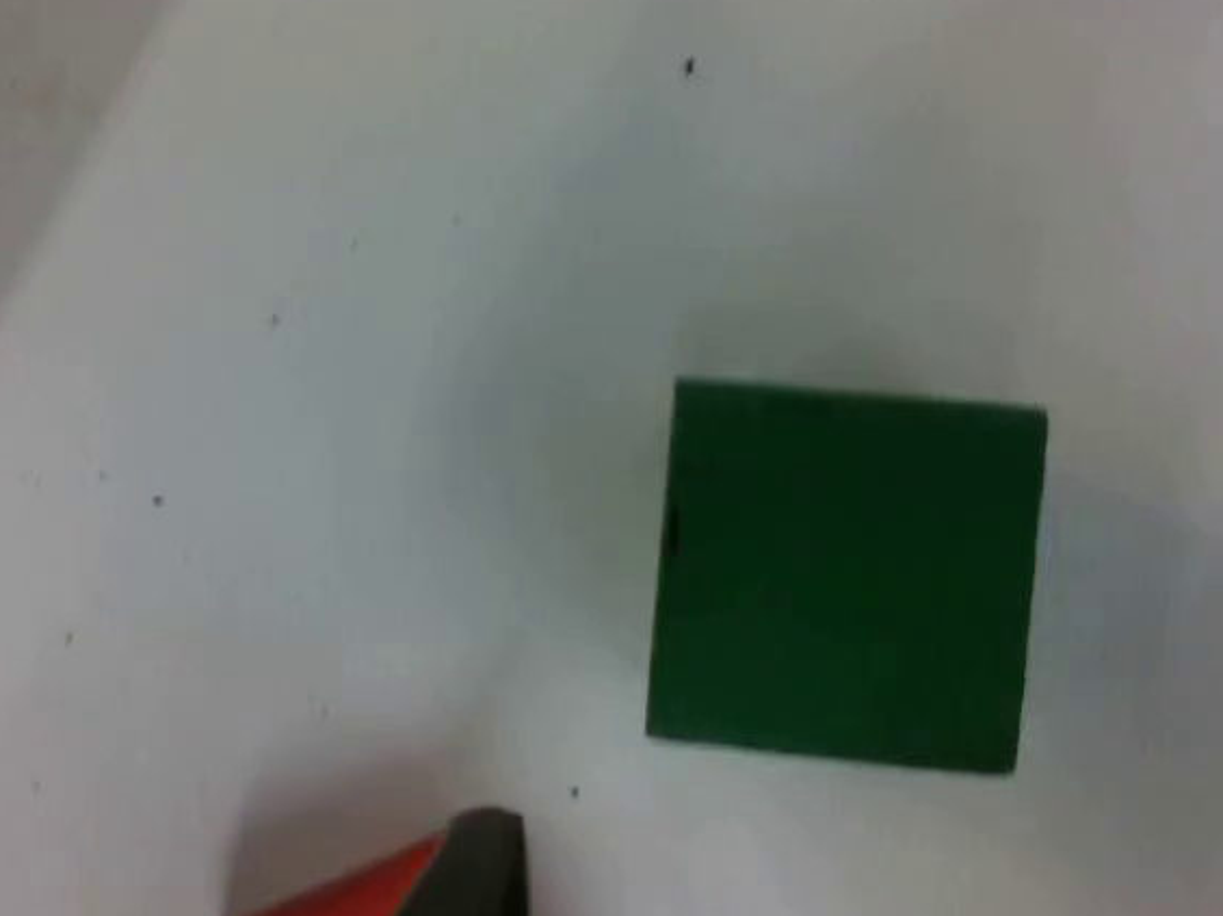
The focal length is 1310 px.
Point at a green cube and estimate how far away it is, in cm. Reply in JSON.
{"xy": [845, 572], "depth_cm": 17.5}
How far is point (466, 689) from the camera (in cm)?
23.3
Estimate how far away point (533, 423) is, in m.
0.231
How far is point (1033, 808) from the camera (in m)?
0.227
